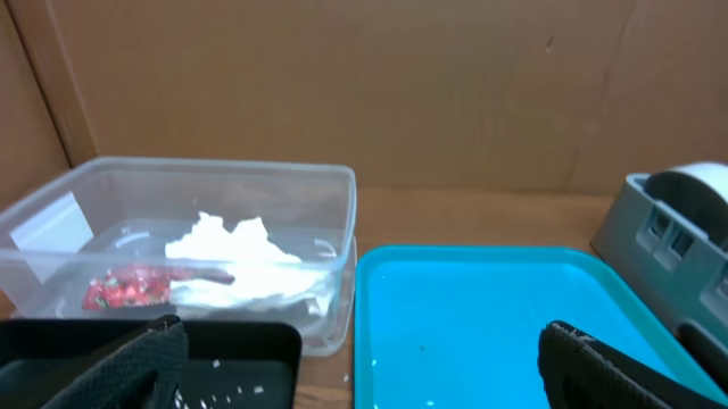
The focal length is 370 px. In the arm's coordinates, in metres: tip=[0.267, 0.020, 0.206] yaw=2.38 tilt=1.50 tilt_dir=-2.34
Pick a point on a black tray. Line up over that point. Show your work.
Black tray: pixel (243, 352)
Going straight down, the gripper lands: below the picture
Error right in the picture ≈ -0.097 m
Error up in the picture ≈ 0.151 m
Picture right, in the arm's axes = (cos(yaw), sin(yaw)) = (cos(2.38), sin(2.38)) = (-0.724, 0.690)
Picture up, in the arm's axes = (-sin(yaw), cos(yaw)) = (-0.690, -0.724)
Move = error right × picture right + error up × picture up = -0.097 × (-0.724, 0.690) + 0.151 × (-0.690, -0.724) = (-0.034, -0.176) m
Target = tip + move = (0.267, 0.020) + (-0.034, -0.176) = (0.233, -0.156) m
Length of the move = √((-0.034)² + (-0.176)²) = 0.179 m
Lined up to begin with (within 0.02 m)? 0.179 ≥ 0.02, so no
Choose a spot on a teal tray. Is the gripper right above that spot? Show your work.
Teal tray: pixel (456, 305)
Going straight down, the gripper lands: below the picture
Error right in the picture ≈ 0.109 m
Error up in the picture ≈ 0.221 m
Picture right, in the arm's axes = (cos(yaw), sin(yaw)) = (cos(2.38), sin(2.38)) = (-0.724, 0.690)
Picture up, in the arm's axes = (-sin(yaw), cos(yaw)) = (-0.690, -0.724)
Move = error right × picture right + error up × picture up = 0.109 × (-0.724, 0.690) + 0.221 × (-0.690, -0.724) = (-0.231, -0.085) m
Target = tip + move = (0.267, 0.020) + (-0.231, -0.085) = (0.036, -0.065) m
Length of the move = √((-0.231)² + (-0.085)²) = 0.246 m
Lined up (within 0.02 m)? 0.246 ≥ 0.02, so no
